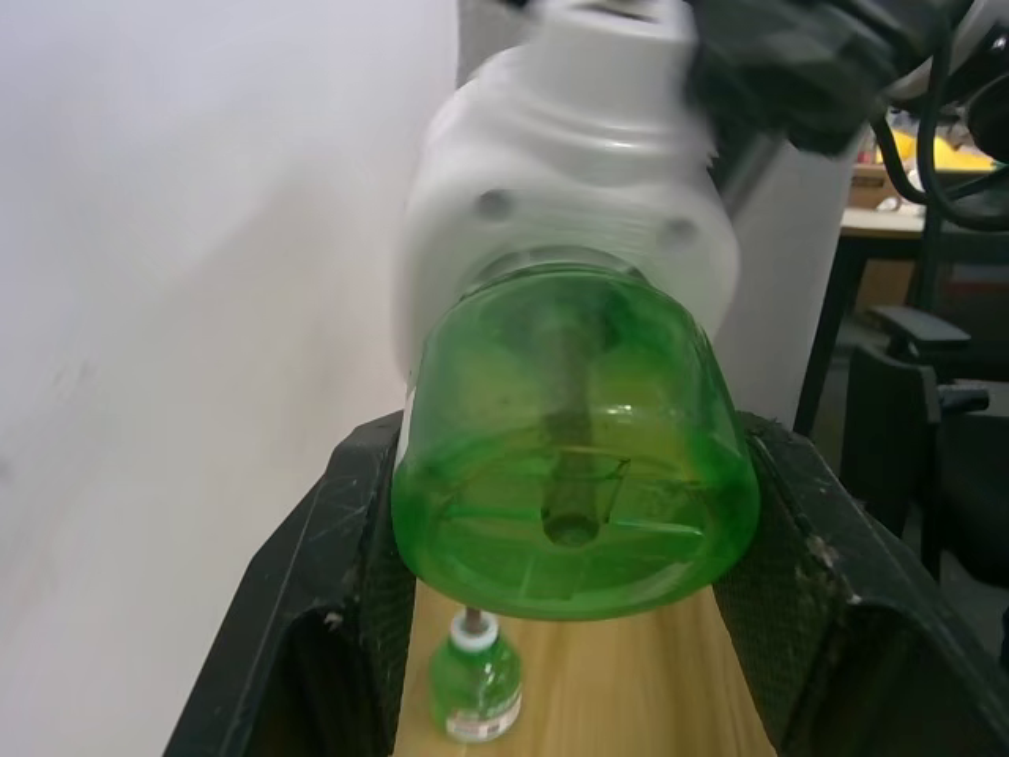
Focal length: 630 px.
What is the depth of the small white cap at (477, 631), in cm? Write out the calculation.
True size: about 2.1 cm
Edge pixels: (451, 630), (498, 633)
Size in the image = sqrt((498 - 451)^2 + (633 - 630)^2) = 47 px
Depth = focal length * true size / size in the image = 630 * 2.1 / 47 = 28.1 cm
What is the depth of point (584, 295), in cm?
7.5
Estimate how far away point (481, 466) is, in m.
0.06
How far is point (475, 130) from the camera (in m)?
0.09
